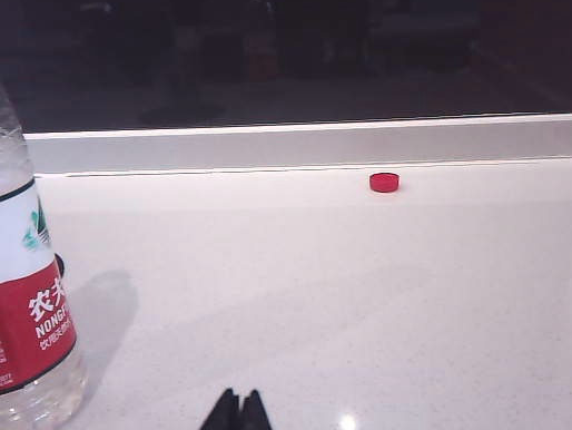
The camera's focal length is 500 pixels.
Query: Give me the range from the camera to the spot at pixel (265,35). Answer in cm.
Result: Approx. 62.0 cm.
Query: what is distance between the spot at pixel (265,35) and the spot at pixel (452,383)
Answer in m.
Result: Approx. 0.476 m.
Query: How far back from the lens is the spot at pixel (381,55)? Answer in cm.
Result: Approx. 62.0 cm.
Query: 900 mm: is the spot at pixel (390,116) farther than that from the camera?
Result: Nope.
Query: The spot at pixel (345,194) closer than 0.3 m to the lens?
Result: Nope.
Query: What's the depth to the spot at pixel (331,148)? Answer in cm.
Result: Approx. 64.8 cm.
